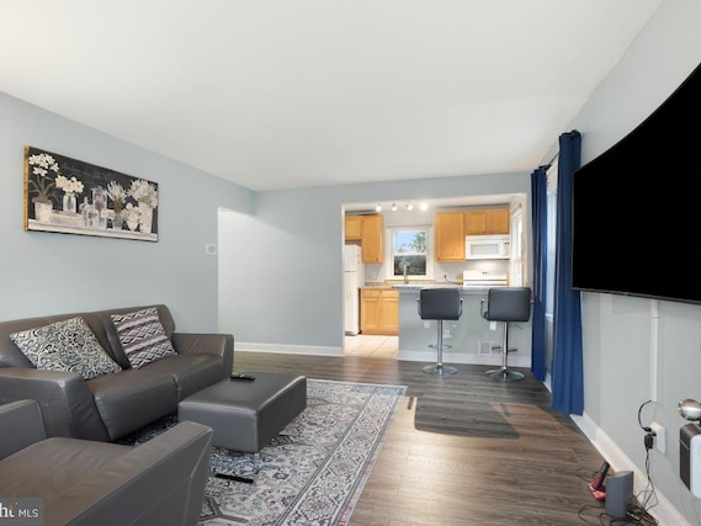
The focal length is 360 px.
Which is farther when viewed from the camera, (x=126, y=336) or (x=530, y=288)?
(x=530, y=288)

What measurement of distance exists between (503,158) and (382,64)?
2.45 meters

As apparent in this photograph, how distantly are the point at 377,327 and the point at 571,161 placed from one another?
197 inches

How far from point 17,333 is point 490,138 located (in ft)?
13.6

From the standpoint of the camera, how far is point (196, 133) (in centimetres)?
340

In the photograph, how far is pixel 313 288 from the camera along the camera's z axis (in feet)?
18.1

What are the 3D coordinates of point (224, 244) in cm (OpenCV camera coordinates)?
(-210, -31, 598)

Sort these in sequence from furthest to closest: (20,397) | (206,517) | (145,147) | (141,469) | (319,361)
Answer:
(319,361) > (145,147) > (20,397) > (206,517) > (141,469)

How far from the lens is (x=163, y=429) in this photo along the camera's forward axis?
285 centimetres

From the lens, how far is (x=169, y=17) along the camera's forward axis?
6.00 feet

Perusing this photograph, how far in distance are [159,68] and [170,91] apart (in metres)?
0.31

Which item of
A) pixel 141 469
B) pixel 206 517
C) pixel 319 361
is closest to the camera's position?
pixel 141 469

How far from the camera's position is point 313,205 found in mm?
5519

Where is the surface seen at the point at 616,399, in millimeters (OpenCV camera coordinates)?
(1681, 863, 2251)

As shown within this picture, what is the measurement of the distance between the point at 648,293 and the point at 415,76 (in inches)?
72.1

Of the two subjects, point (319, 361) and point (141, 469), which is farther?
point (319, 361)

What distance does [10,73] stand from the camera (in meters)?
2.36

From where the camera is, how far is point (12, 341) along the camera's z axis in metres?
2.43

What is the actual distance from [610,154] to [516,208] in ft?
13.5

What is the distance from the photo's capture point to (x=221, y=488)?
2055 millimetres

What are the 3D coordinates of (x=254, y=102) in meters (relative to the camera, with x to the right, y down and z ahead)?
(-0.74, -1.24, 2.77)

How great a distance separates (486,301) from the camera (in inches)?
191

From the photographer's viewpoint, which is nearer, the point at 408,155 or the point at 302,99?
the point at 302,99
